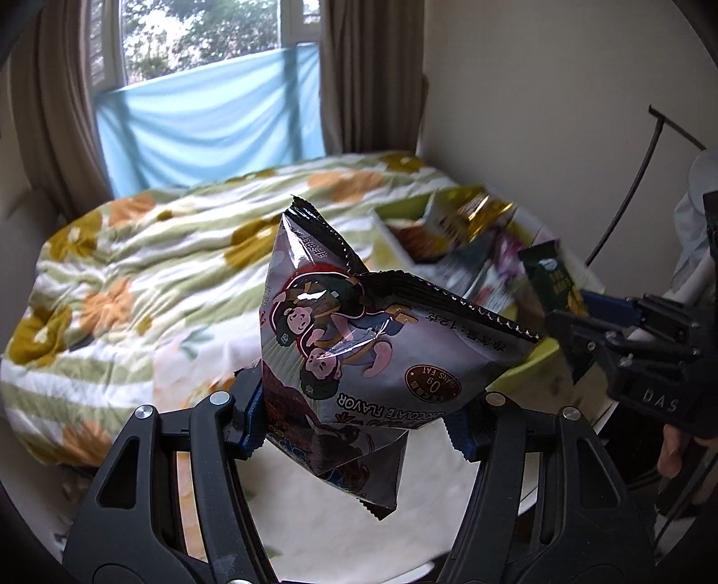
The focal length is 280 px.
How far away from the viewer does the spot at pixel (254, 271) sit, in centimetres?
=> The camera is separated from the spot at pixel (254, 271) by 71.9 centimetres.
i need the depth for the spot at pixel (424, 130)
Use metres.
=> The depth of the spot at pixel (424, 130) is 1.321 metres.
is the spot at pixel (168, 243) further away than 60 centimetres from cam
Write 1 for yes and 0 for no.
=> 1
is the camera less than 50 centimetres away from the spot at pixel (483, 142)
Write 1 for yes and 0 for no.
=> 0
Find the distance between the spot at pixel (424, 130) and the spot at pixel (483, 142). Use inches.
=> The 3D distance between the spot at pixel (424, 130) and the spot at pixel (483, 142) comes to 17.8 inches.
